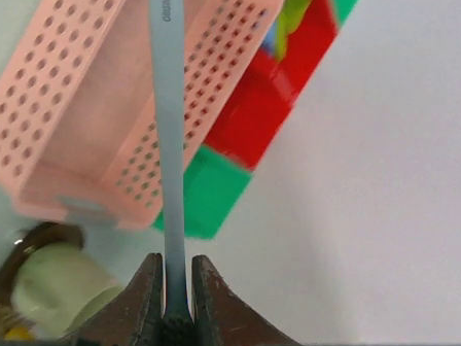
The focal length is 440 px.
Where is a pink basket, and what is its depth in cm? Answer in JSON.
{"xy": [93, 158], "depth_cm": 48.3}
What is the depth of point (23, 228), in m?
0.454
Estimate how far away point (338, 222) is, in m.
0.722
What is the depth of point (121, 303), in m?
0.095
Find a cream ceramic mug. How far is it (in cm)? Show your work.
Position in the image: (65, 288)
Endpoints: (35, 322), (88, 257)
Span in the image = √((88 − 35)² + (322 − 257)²) = 84 px
Real span ≈ 7.9 cm
Depth = focal length × real span ÷ span in the image = 440 × 7.9 ÷ 84 = 41.4 cm
